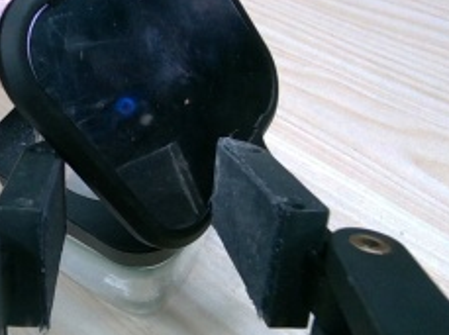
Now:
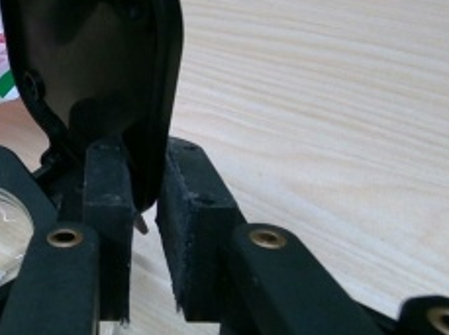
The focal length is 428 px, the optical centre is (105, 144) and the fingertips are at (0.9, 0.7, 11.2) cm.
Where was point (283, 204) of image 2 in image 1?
[405, 174]
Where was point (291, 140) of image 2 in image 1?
[414, 116]
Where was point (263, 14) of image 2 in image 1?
out of view
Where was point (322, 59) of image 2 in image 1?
[448, 45]
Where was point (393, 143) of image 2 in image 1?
out of view
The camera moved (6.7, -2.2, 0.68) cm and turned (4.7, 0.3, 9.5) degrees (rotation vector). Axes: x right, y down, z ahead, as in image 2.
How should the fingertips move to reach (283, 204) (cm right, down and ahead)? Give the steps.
Same point in image 1: (405, 174)
Lens distortion: small
Without the rotation = (405, 174) rotated by (-4.7, -0.3, -9.5) degrees = (407, 159)
Disparity in x = 407 − 283 = 124 px
Pixels from centre = 407 − 105 = 302 px
Depth = (focal length × move right − pixels from centre × move ahead) ÷ disparity = (428 × 6.7 − 302 × 0.68) ÷ 124 = (2867.6 − 205.36) ÷ 124 = 2662.24 ÷ 124 = 21.5 cm
Right of the camera = (x − centre x) × depth ÷ focal length = (283 − 105) × 21.5 ÷ 428 = 8.9 cm
Down from the camera = (y − centre y) × depth ÷ focal length = (204 − 144) × 21.5 ÷ 428 = 3.0 cm
From the fingertips = (right, down, depth) − fingertips = (8.9, 3.0, 21.5) − (0.9, 0.7, 11.2) = (8.0, 2.3, 10.3) cm
Between the fingers? no
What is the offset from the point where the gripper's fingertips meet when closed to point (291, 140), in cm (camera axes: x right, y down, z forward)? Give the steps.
Same point in image 1: (414, 116)
Lens distortion: small
Without the rotation = (414, 116) rotated by (-4.7, -0.3, -9.5) degrees = (403, 101)
Disparity in x = 403 − 291 = 112 px
Pixels from centre = 403 − 105 = 298 px
Depth = (focal length × move right − pixels from centre × move ahead) ÷ disparity = (428 × 6.7 − 298 × 0.68) ÷ 112 = (2867.6 − 202.64) ÷ 112 = 2664.96 ÷ 112 = 23.8 cm
Right of the camera = (x − centre x) × depth ÷ focal length = (291 − 105) × 23.8 ÷ 428 = 10.3 cm
Down from the camera = (y − centre y) × depth ÷ focal length = (140 − 144) × 23.8 ÷ 428 = -0.2 cm
From the fingertips = (right, down, depth) − fingertips = (10.3, -0.2, 23.8) − (0.9, 0.7, 11.2) = (9.4, -0.9, 12.6) cm
Between the fingers? no
